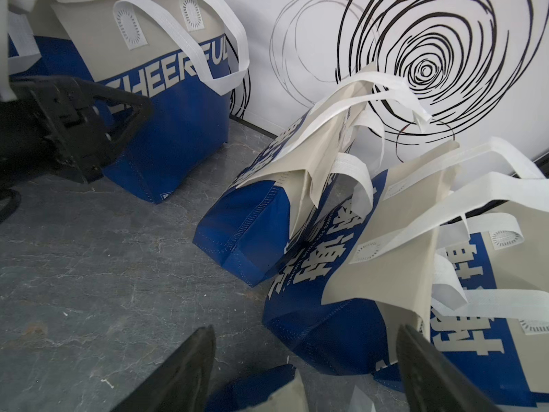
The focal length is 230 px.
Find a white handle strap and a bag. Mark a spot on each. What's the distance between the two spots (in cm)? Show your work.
White handle strap: pixel (531, 192), depth ≈ 16.5 cm
Bag: pixel (355, 285), depth ≈ 16.4 cm
Difference in the image plane ≈ 14.1 cm
Depth difference = 16.5 - 16.4 = 0.1 cm
Total distance = sqrt(difference in the image plane^2 + depth difference^2) = sqrt(14.1^2 + 0.1^2) = 14.1 cm
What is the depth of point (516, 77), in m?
0.392
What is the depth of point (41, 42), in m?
0.198
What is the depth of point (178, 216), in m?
0.373
